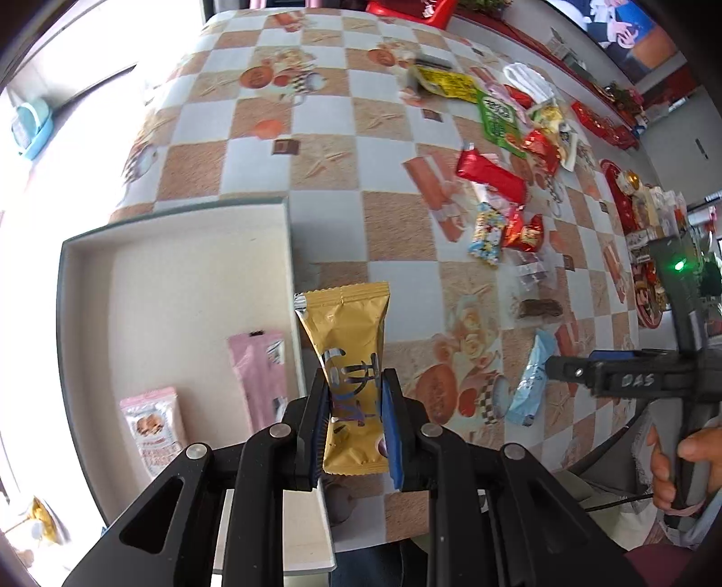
Input: Camera-to-surface at <562, 226> range? Report lengths in centimetres. Digits only.
Output: 28.7
Input: Estimate how far from the lens the surface at <393, 400> is. Report lengths in centimetres. Digits only.
Output: 9.1
Input: Check whether the distance from the camera to the surface at <299, 214> exceeds 50cm. (yes/no)
Output: no
